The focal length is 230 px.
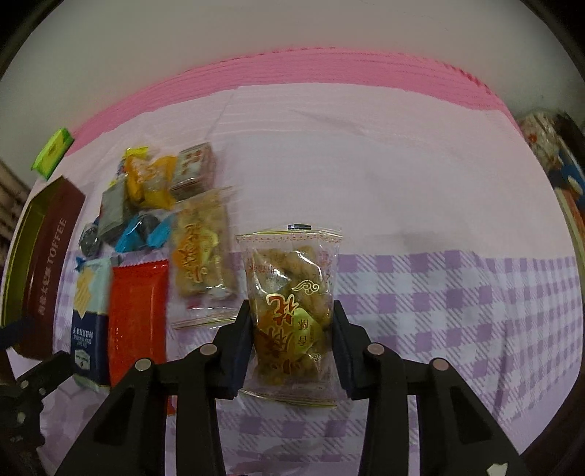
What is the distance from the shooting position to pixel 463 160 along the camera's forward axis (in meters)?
0.161

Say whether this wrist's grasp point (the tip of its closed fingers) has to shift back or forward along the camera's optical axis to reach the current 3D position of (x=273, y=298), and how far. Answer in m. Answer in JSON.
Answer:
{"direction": "back", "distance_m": 0.033}

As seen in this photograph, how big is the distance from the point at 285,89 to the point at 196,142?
127 mm

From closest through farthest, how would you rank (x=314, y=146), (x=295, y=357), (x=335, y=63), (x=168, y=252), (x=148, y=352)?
(x=295, y=357), (x=148, y=352), (x=168, y=252), (x=314, y=146), (x=335, y=63)

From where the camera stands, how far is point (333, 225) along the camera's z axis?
0.147m

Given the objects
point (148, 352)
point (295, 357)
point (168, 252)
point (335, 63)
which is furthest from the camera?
point (335, 63)

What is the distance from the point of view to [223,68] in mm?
286

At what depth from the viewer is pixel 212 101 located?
240 millimetres

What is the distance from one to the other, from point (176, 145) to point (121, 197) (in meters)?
0.092

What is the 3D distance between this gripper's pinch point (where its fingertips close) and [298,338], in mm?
38

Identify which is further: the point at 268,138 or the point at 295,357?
the point at 268,138

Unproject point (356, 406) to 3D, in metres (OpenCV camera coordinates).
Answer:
(0.037, 0.088, 0.100)

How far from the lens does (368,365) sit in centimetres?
7.1

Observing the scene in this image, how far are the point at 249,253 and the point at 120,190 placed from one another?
0.504 feet

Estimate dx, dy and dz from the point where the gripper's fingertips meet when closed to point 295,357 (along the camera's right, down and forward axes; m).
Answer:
(0.001, 0.011, -0.038)

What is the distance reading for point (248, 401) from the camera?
10.8 centimetres

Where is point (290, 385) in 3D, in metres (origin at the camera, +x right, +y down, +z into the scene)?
(0.000, 0.063, 0.091)

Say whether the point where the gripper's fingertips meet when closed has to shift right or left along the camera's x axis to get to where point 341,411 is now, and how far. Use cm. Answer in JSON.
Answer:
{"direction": "right", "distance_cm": 2.7}

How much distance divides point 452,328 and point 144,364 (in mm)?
162

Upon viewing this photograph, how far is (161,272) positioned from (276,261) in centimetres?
9.2

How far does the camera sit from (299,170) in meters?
0.170

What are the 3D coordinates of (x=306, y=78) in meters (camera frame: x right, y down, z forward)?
(0.021, -0.227, 0.239)

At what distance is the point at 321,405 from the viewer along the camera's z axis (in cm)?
10.3

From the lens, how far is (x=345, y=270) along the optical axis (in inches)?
5.26

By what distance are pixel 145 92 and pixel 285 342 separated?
0.524 meters

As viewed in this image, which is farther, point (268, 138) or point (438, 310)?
point (268, 138)
